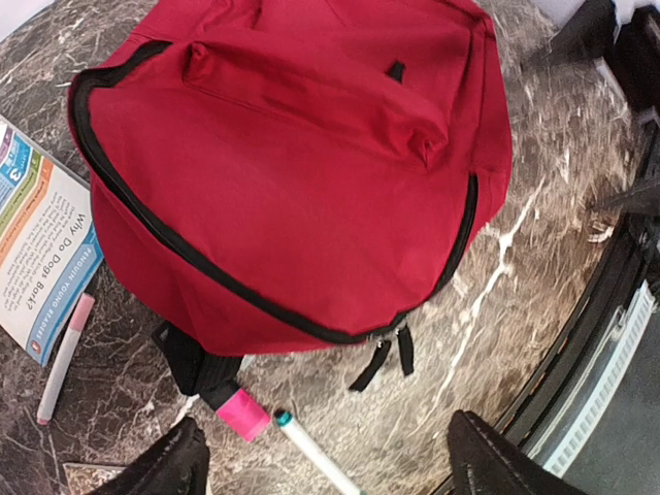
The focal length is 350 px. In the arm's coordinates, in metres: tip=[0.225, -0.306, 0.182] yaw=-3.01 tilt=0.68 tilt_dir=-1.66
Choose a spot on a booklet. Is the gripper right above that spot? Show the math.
Booklet: pixel (41, 259)
Where the gripper would land: (289, 374)
Gap right in the picture ≈ -0.211 m
Gap up in the picture ≈ 0.079 m
Picture right, in the arm's axes = (cos(yaw), sin(yaw)) = (cos(-3.01), sin(-3.01)) = (-0.991, -0.131)
Picture up, in the arm's axes = (-sin(yaw), cos(yaw)) = (0.131, -0.991)
Move = gap right · picture right + gap up · picture up = -0.211 · (-0.991, -0.131) + 0.079 · (0.131, -0.991) = (0.219, -0.051) m
New position = tip + move = (0.225, -0.306) + (0.219, -0.051) = (0.444, -0.357) m
Length of the move = √(0.219² + (-0.051)²) = 0.225 m
Lined up (within 0.02 m)? 0.225 ≥ 0.02, so no
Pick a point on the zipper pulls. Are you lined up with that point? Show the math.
Zipper pulls: pixel (405, 352)
Where the gripper would land: (289, 374)
Gap right in the picture ≈ 0.080 m
Gap up in the picture ≈ 0.016 m
Picture right, in the arm's axes = (cos(yaw), sin(yaw)) = (cos(-3.01), sin(-3.01)) = (-0.991, -0.131)
Picture up, in the arm's axes = (-sin(yaw), cos(yaw)) = (0.131, -0.991)
Move = gap right · picture right + gap up · picture up = 0.080 · (-0.991, -0.131) + 0.016 · (0.131, -0.991) = (-0.077, -0.026) m
New position = tip + move = (0.225, -0.306) + (-0.077, -0.026) = (0.148, -0.332) m
Length of the move = √((-0.077)² + (-0.026)²) = 0.081 m
Lined up (within 0.02 m)? 0.081 ≥ 0.02, so no
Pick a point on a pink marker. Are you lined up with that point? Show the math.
Pink marker: pixel (62, 356)
Where the gripper would land: (289, 374)
Gap right in the picture ≈ -0.183 m
Gap up in the picture ≈ 0.002 m
Picture right, in the arm's axes = (cos(yaw), sin(yaw)) = (cos(-3.01), sin(-3.01)) = (-0.991, -0.131)
Picture up, in the arm's axes = (-sin(yaw), cos(yaw)) = (0.131, -0.991)
Move = gap right · picture right + gap up · picture up = -0.183 · (-0.991, -0.131) + 0.002 · (0.131, -0.991) = (0.182, 0.022) m
New position = tip + move = (0.225, -0.306) + (0.182, 0.022) = (0.407, -0.284) m
Length of the move = √(0.182² + 0.022²) = 0.183 m
Lined up (within 0.02 m)? 0.183 ≥ 0.02, so no
